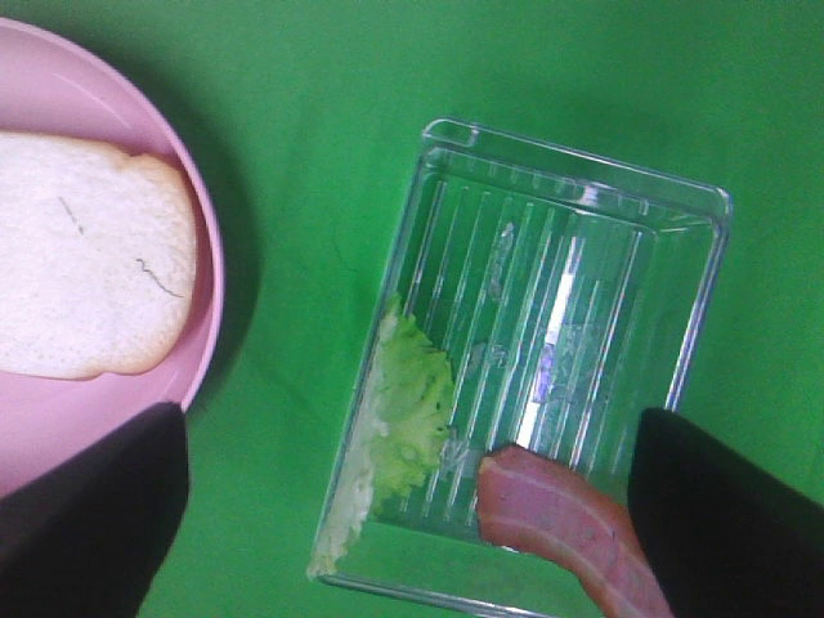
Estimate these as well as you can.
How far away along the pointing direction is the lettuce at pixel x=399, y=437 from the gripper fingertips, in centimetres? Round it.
I'd say 16 centimetres.

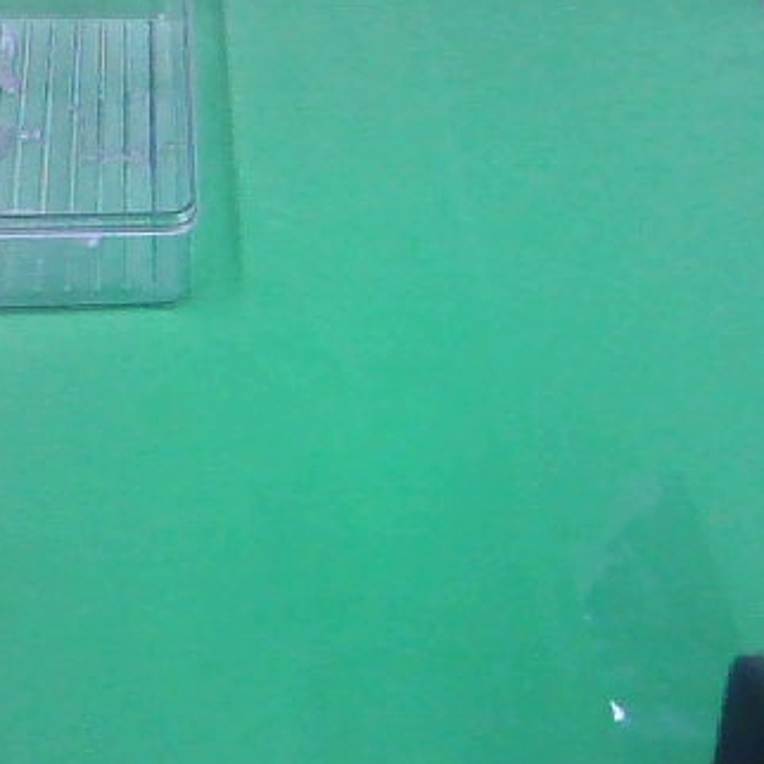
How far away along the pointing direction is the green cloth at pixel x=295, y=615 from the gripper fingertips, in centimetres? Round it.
I'd say 22 centimetres.

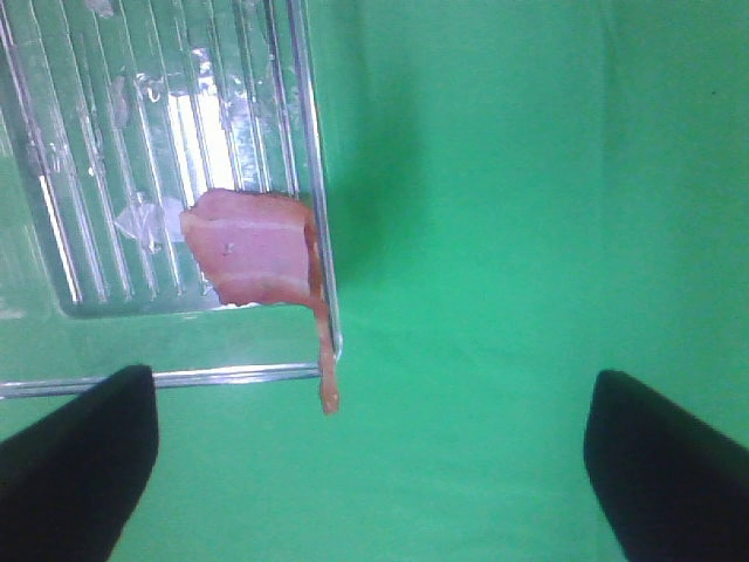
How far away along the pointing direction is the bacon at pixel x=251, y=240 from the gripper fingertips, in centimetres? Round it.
I'd say 13 centimetres.

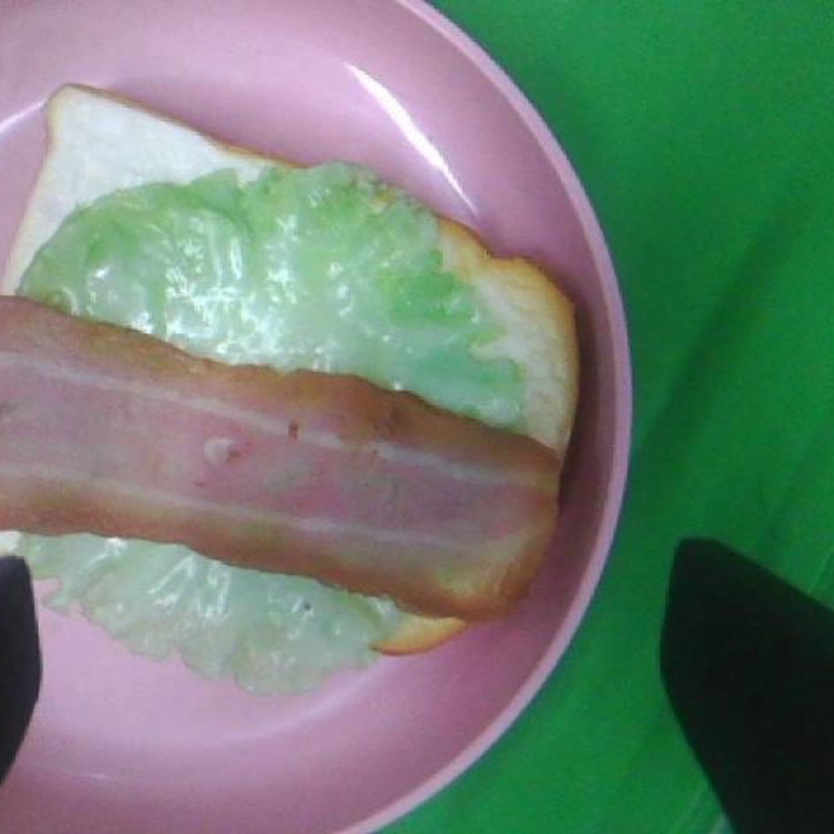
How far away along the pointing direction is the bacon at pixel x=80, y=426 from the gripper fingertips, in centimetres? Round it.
I'd say 7 centimetres.

